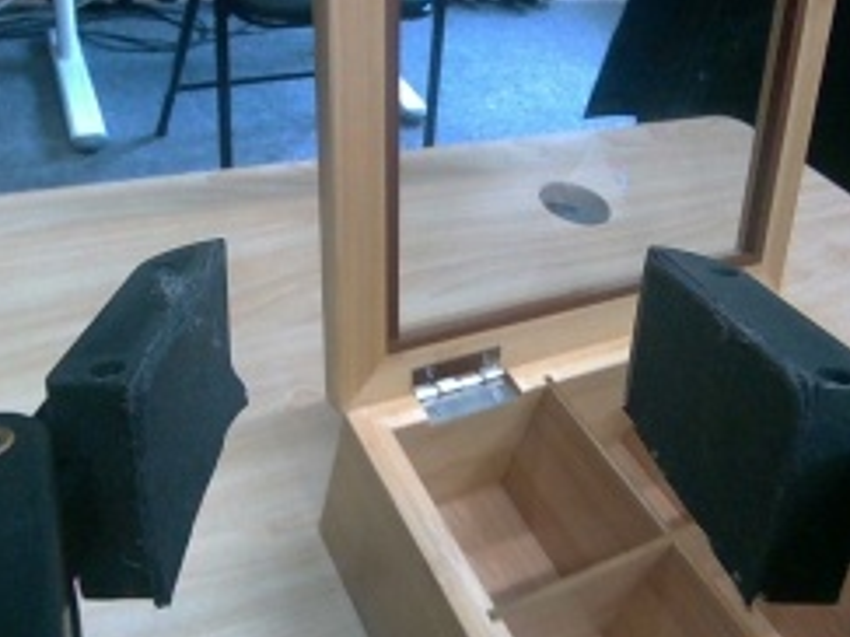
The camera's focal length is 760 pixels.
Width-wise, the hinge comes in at 2.0cm.
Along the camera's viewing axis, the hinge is 27.7cm out.
